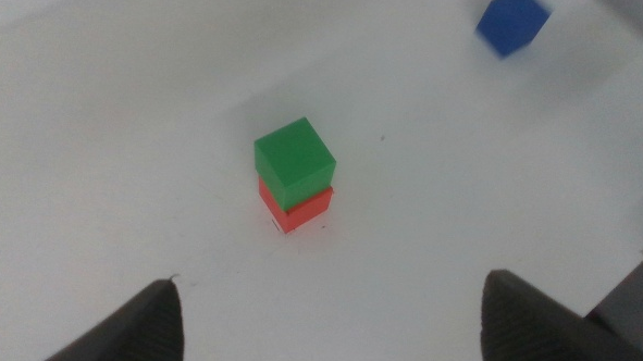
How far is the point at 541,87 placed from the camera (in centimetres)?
58.1

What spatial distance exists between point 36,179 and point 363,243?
330 millimetres

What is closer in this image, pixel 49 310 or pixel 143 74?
pixel 49 310

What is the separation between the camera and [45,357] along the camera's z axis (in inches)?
16.40

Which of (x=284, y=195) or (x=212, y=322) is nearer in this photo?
(x=284, y=195)

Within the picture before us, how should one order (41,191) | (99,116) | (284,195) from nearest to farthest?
(284,195), (41,191), (99,116)

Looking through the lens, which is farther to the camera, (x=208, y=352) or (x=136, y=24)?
(x=136, y=24)

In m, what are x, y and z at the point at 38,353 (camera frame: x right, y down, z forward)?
(-0.240, 0.148, 0.417)

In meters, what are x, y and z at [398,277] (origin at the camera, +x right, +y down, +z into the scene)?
(0.074, 0.093, 0.469)

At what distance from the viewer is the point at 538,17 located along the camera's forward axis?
21.90 inches

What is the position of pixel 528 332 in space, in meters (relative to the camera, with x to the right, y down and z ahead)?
(0.040, 0.029, 0.094)

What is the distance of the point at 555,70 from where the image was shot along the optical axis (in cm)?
59.3

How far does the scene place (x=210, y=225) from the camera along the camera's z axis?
0.479m

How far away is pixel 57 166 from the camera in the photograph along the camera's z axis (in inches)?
19.59

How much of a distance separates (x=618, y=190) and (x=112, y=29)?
0.593 m

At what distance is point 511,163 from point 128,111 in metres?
0.416

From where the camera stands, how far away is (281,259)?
1.539 ft

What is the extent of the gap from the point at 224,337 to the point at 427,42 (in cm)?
40.7

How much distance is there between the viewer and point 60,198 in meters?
0.483

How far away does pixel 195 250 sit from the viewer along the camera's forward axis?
0.467 m

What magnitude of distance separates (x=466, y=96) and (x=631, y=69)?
8.49 inches

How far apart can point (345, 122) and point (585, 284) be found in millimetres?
290

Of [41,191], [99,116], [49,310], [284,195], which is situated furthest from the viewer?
[99,116]
